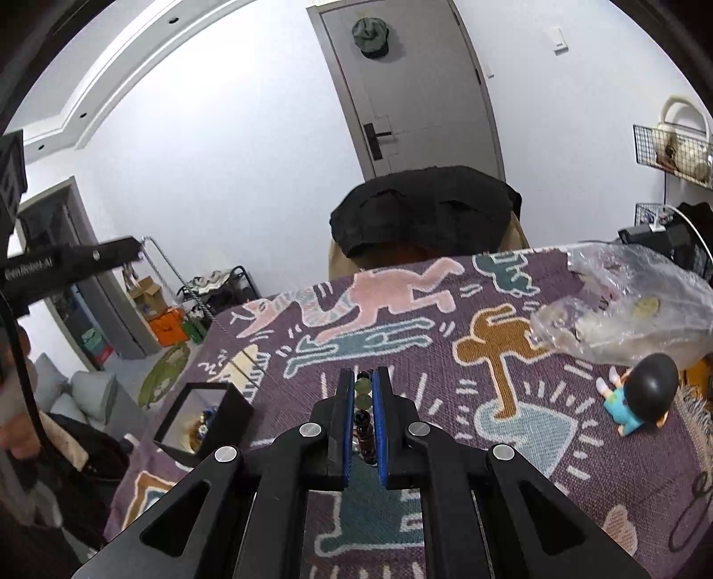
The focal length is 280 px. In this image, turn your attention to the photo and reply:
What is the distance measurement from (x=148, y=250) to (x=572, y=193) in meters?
2.912

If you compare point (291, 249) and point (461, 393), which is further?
point (291, 249)

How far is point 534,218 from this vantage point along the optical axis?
121.7 cm

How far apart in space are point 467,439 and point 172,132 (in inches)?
89.09

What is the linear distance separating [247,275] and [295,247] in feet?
1.457

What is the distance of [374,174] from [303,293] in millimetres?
1250

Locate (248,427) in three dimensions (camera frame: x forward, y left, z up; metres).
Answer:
(0.324, 0.151, -0.164)

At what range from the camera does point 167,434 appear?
28.1 cm

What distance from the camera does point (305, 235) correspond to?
1767 millimetres

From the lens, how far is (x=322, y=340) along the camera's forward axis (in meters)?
0.441

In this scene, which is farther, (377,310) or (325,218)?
(325,218)

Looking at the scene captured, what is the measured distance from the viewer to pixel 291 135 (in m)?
1.391

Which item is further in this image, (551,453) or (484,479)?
(551,453)

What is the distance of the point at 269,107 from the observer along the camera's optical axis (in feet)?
4.208

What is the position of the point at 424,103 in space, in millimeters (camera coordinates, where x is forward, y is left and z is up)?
(1242, -371, 1174)

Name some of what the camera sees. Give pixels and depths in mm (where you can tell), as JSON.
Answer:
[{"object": "doll", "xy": [642, 392]}, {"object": "bead bracelet", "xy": [363, 414]}, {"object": "open black box", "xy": [203, 416], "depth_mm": 310}, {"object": "cloth", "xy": [445, 356], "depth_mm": 338}, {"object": "clear bag", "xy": [632, 307]}]

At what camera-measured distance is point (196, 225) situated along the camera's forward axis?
5.647 ft

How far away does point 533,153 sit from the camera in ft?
3.250
